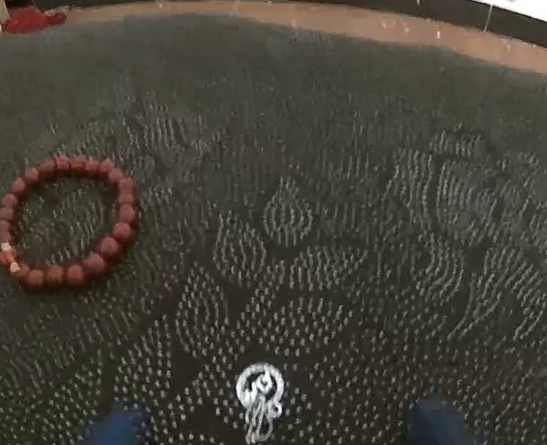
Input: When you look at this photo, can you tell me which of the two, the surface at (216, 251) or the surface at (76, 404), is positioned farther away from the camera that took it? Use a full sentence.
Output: Of the surface at (216, 251) and the surface at (76, 404), the one with the larger depth is the surface at (216, 251).
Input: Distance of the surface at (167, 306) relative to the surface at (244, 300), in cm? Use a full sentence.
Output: The real-world distance between the surface at (244, 300) and the surface at (167, 306) is approximately 2.5 centimeters.
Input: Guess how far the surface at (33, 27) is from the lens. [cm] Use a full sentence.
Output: The camera is separated from the surface at (33, 27) by 121.3 centimeters.
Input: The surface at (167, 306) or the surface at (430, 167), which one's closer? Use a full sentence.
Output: Of the two, the surface at (430, 167) and the surface at (167, 306), the one nearest the camera is the surface at (167, 306).
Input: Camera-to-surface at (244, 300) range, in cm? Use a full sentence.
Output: Seen from the camera, the surface at (244, 300) lies at a depth of 13.9 centimeters.
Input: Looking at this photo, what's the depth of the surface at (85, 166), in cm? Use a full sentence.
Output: In camera coordinates, the surface at (85, 166) has a depth of 17.6 centimeters.
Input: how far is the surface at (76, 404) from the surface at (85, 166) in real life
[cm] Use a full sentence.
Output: Going straight from the surface at (85, 166) to the surface at (76, 404) covers 9.9 centimeters.
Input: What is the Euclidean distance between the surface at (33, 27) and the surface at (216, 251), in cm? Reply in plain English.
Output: Straight-line distance, the surface at (33, 27) to the surface at (216, 251): 145.8 centimeters.
